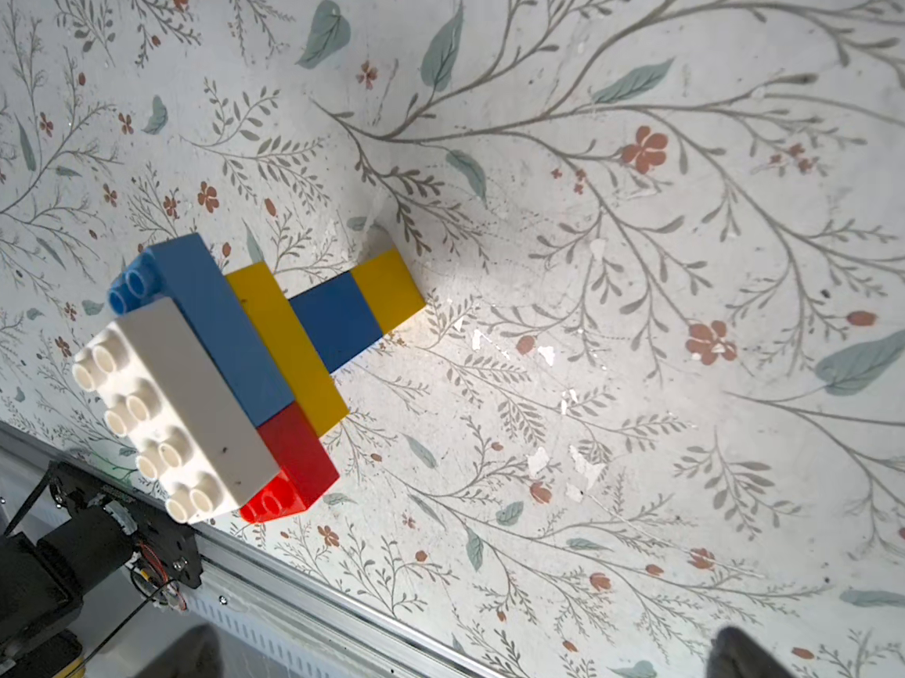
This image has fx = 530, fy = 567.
1. If the image were rotated 180 degrees in its own plane, which side of the blue building block @ (332, 308) would the white lego brick @ (144, 363) be on, right or left?
right
2. In image pixel coordinates, with x growing rightward, does the blue building block @ (332, 308) have a smaller x value than the white lego brick @ (144, 363)?
no
